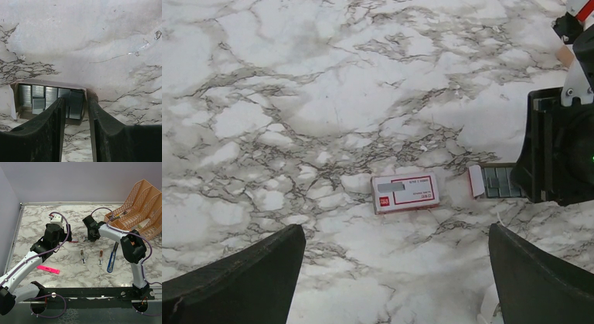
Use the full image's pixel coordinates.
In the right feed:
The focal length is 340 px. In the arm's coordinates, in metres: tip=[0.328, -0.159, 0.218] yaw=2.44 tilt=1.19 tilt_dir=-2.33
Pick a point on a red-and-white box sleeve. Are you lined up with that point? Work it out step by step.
Red-and-white box sleeve: pixel (406, 192)
Spot straight below the gripper: (370, 268)
Error right in the image ~ 0.033 m
Error up in the image ~ 0.077 m
Image right, in the arm's axes = (cos(yaw), sin(yaw)) = (cos(2.44), sin(2.44)) = (-0.764, 0.645)
Image up, in the arm's axes = (-sin(yaw), cos(yaw)) = (-0.645, -0.764)
Move = error right * image right + error up * image up = 0.033 * (-0.764, 0.645) + 0.077 * (-0.645, -0.764) = (-0.075, -0.038) m
New position = tip + move = (0.328, -0.159) + (-0.075, -0.038) = (0.253, -0.197) m
Length of the move = sqrt((-0.075)**2 + (-0.038)**2) = 0.084 m
Lined up (within 0.02 m)? 0.084 >= 0.02, so no
